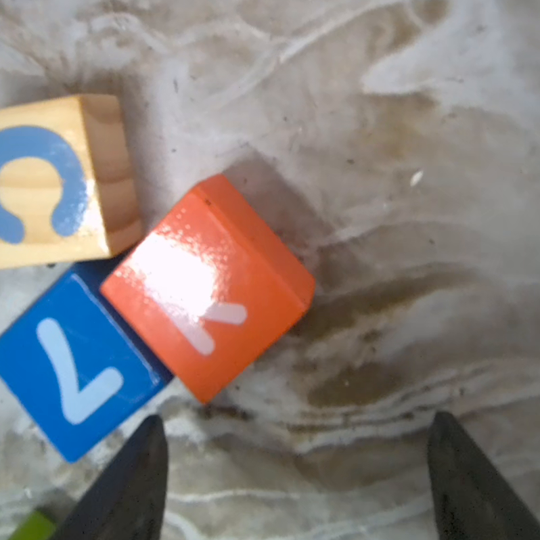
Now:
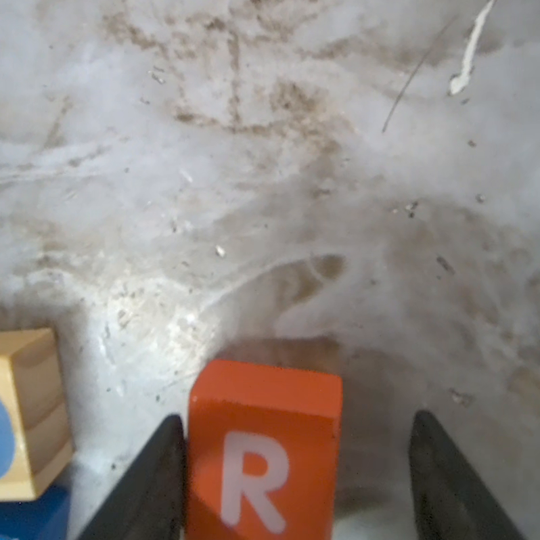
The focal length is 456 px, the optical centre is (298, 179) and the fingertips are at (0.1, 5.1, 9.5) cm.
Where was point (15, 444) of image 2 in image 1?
[87, 195]
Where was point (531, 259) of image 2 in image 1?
out of view
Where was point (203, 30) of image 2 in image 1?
out of view
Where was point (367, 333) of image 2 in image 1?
[467, 88]
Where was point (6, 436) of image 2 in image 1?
[77, 187]
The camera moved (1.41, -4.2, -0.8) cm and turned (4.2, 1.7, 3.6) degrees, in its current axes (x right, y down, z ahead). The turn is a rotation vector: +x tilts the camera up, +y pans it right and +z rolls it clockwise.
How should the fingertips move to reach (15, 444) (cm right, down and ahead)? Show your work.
Match in image 1: (87, 195)
Lens distortion: small
With the camera's turn undone = (87, 195) rotated by (-4.2, -1.7, -3.6) degrees = (71, 243)
Disparity in y = 243 − 444 = -201 px
Pixels from centre = 243 − 179 = 64 px
Depth = (focal length × move down − pixels from centre × move ahead) ÷ disparity = (456 × (-4.2) − 64 × (-0.8)) ÷ (-201) = (-1915.2 − (-51.2)) ÷ (-201) = -1864 ÷ (-201) = 9.3 cm
Right of the camera ≈ -5.8 cm
Down from the camera ≈ 5.1 cm
From the fingertips = (right, down, depth) − fingertips = (-5.8, 5.1, 9.3) − (0.1, 5.1, 9.5) = (-5.9, 0.0, -0.2) cm
Between the fingers? no
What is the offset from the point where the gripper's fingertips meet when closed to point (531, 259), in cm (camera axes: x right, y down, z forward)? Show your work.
Match in image 1: out of view, so can't triangulate
Estimated depth ≈ 9.1 cm
Right of the camera = (x − centre x) × depth ÷ focal length = (531 − 298) × 9.1 ÷ 456 = 4.6 cm
Down from the camera = (y − centre y) × depth ÷ focal length = (259 − 179) × 9.1 ÷ 456 = 1.6 cm
From the fingertips = (right, down, depth) − fingertips = (4.6, 1.6, 9.1) − (0.1, 5.1, 9.5) = (4.5, -3.5, -0.4) cm
Between the fingers? no
